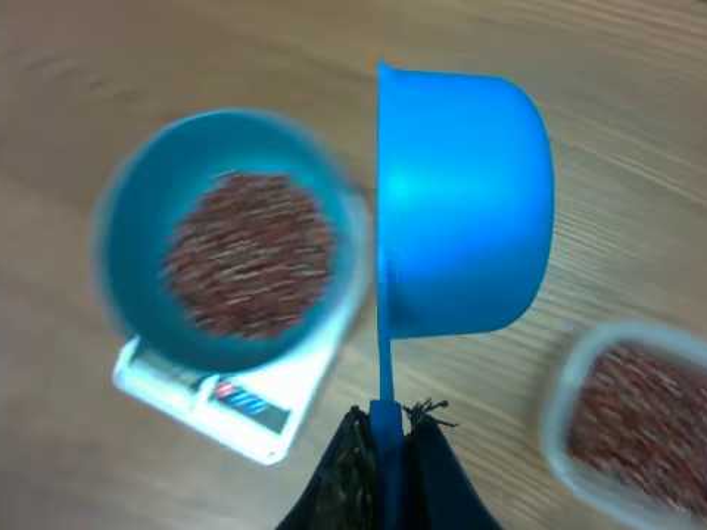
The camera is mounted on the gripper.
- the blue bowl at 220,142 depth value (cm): 33.0
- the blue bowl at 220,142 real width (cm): 16.1
